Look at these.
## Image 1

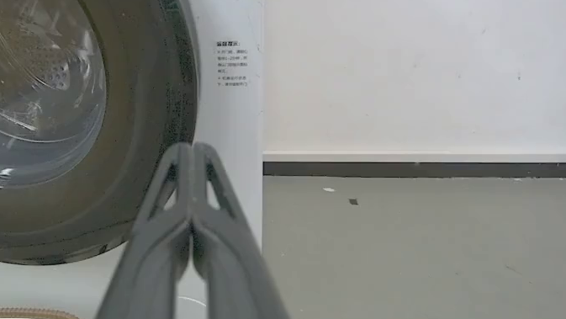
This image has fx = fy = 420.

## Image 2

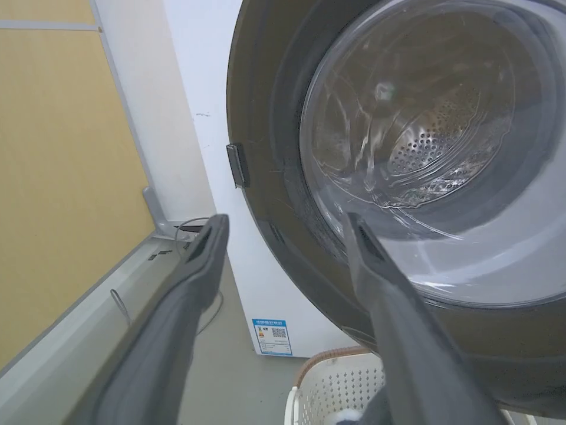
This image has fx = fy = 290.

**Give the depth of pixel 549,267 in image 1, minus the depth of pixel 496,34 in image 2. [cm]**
56.9 centimeters.

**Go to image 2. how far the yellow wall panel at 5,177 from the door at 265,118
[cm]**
~67.6 centimeters.

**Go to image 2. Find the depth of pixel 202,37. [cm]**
~34.7 centimeters.

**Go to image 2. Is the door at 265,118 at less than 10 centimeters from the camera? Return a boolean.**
False

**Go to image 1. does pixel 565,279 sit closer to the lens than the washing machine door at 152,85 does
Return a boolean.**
False

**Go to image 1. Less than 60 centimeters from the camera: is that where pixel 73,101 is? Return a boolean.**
True

